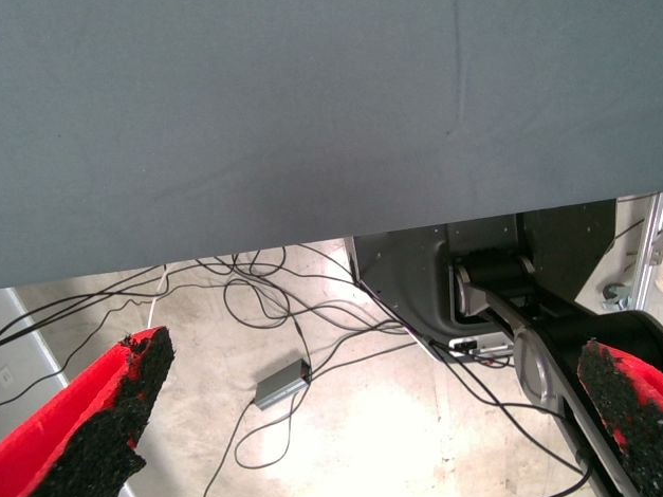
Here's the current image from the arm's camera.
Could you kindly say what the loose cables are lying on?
They are lying on a pale, smooth floor.

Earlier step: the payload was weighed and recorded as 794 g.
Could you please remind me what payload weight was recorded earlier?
The recorded payload weight was 794 g.

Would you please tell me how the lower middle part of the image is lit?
Brightly lit, with some glare.

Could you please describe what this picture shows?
A gripper with red and black fingers is in front of a flat grey surface, with tangled black cables, a small dark box and a black jointed arm visible below.

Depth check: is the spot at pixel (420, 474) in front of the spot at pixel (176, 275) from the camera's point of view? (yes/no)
No.

